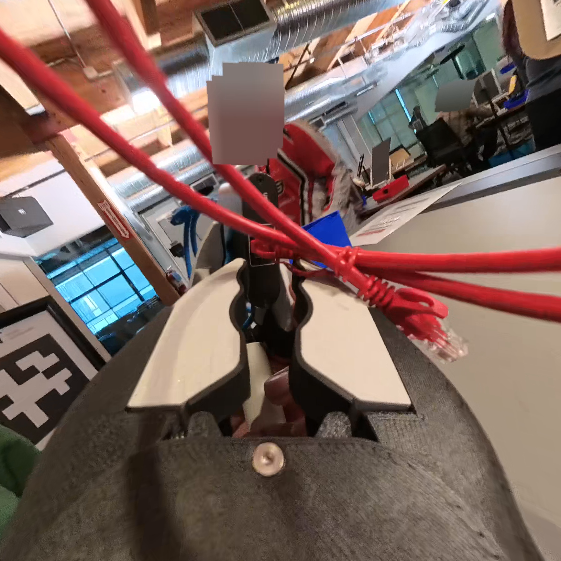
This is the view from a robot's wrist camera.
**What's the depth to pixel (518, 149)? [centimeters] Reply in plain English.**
The z-distance from the camera to pixel (518, 149) is 318.1 cm.

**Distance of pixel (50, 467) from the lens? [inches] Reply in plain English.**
From where the picture was taken, pixel (50, 467) is about 2.0 in away.

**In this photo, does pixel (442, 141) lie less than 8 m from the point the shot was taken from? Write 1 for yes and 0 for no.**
1

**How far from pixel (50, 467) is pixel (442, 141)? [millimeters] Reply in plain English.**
The Euclidean distance from pixel (442, 141) to pixel (50, 467) measures 4446 mm.

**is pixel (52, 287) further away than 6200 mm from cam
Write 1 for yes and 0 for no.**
0

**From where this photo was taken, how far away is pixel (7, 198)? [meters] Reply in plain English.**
The camera sees pixel (7, 198) at a depth of 3.203 m.

